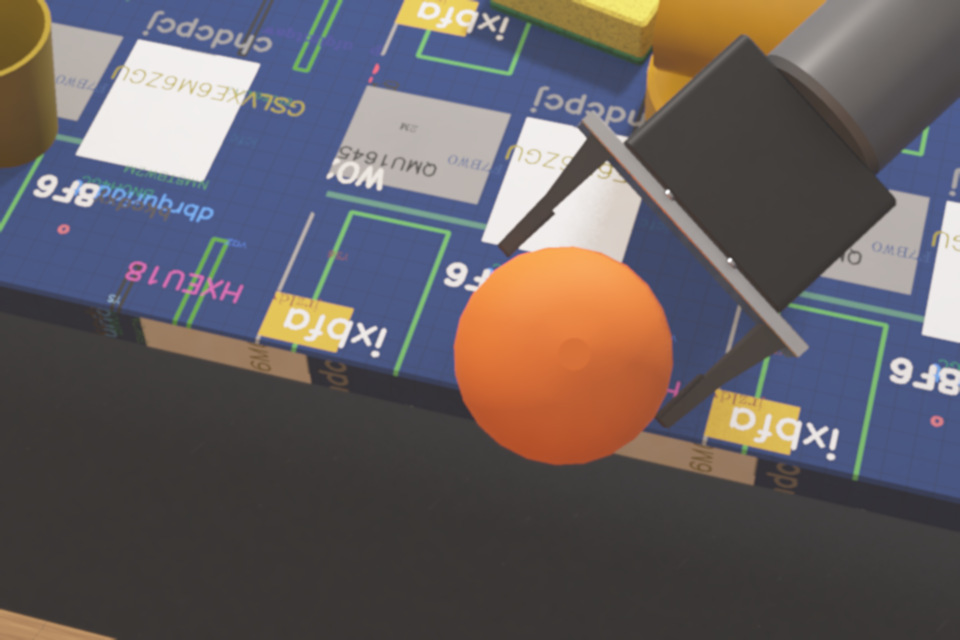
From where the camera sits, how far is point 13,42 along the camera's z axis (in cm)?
111.0

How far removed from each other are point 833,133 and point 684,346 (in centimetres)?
32.2

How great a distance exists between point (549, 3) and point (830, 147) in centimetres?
45.8

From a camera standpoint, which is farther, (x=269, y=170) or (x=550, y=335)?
(x=269, y=170)

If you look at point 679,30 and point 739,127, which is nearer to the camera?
point 739,127

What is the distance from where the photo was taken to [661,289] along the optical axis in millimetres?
1049

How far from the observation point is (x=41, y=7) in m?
1.070

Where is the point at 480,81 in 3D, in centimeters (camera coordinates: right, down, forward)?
(0.0, -14.0, 114.4)

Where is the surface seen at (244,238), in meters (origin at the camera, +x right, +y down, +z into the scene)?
(-0.130, -0.045, 1.076)

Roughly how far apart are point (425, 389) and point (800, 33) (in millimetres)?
368

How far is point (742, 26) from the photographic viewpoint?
1009 mm

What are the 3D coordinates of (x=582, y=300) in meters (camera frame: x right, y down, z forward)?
(0.036, -0.007, 0.683)

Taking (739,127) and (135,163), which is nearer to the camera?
(739,127)

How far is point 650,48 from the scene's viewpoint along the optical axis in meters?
1.150

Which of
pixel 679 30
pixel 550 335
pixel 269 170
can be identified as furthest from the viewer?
pixel 269 170

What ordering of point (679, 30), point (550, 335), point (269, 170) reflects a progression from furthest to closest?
point (269, 170), point (679, 30), point (550, 335)

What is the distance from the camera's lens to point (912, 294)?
1.044m

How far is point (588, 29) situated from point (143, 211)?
0.282 metres

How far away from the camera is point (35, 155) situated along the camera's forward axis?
111.1cm

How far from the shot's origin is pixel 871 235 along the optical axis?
106.9cm

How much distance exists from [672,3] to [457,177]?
6.47 inches

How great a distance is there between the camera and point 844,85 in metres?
0.699

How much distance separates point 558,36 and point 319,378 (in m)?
0.270
